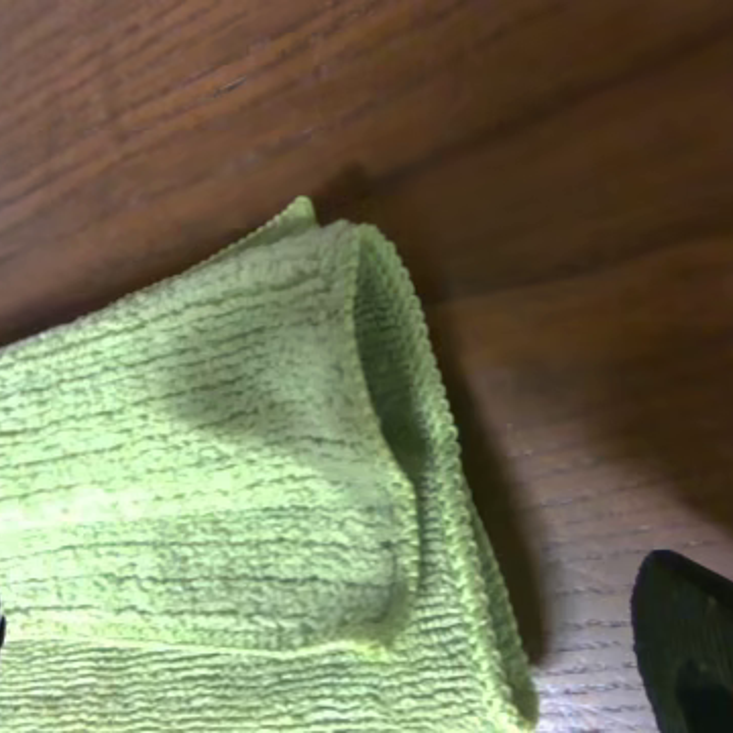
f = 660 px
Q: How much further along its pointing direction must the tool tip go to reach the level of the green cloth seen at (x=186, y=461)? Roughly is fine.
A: 50mm
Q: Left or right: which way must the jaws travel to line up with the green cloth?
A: left
